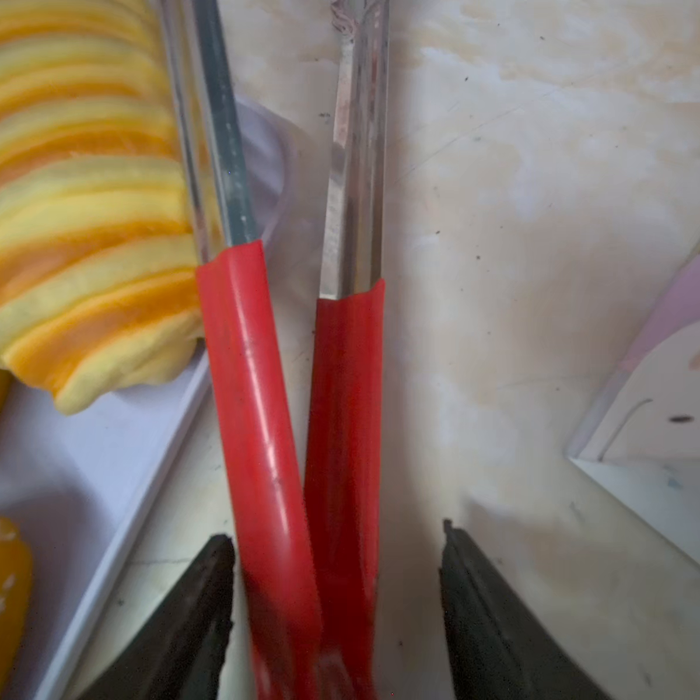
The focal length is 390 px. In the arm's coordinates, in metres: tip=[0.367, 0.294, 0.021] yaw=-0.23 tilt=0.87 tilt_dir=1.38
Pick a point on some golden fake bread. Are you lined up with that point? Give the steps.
Golden fake bread: pixel (62, 193)
Spot straight below the gripper: (331, 566)
Offset right in the picture: about -0.057 m
Offset up in the picture: about 0.071 m
Picture right, in the arm's axes = (cos(yaw), sin(yaw)) = (cos(-0.23), sin(-0.23)) = (0.974, -0.228)
Picture up, in the arm's axes = (-sin(yaw), cos(yaw)) = (0.228, 0.974)
Move = offset right * picture right + offset up * picture up = -0.057 * (0.974, -0.228) + 0.071 * (0.228, 0.974) = (-0.039, 0.082) m
Target = tip + move = (0.367, 0.294) + (-0.039, 0.082) = (0.328, 0.376) m
Length of the move = sqrt((-0.039)^2 + 0.082^2) = 0.091 m
Lined up (within 0.02 m)? 0.091 >= 0.02, so no
